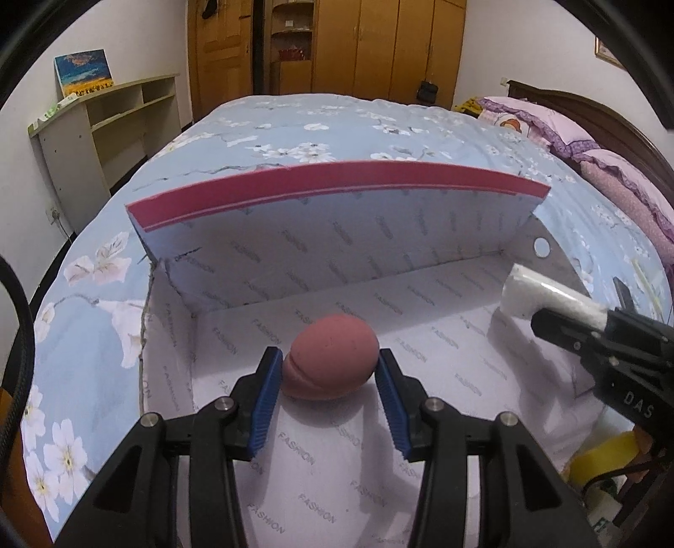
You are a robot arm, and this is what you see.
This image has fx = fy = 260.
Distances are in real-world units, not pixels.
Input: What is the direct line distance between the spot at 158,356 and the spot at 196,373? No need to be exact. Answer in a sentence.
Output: The spot at 196,373 lies at a distance from the spot at 158,356 of about 4 cm.
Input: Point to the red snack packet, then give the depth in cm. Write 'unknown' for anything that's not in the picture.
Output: unknown
